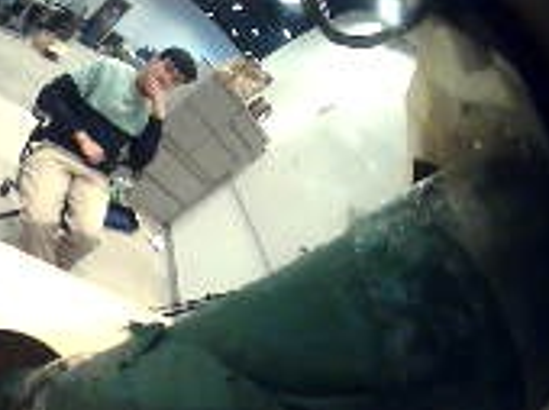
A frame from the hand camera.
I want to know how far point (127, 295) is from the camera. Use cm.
134.5 cm.
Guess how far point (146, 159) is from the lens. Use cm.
111.4 cm.
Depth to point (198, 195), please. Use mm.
2415 mm.
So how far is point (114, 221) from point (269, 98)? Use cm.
216.2 cm.
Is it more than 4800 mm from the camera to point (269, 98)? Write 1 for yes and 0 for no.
0
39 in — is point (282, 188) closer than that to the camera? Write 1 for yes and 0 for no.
0
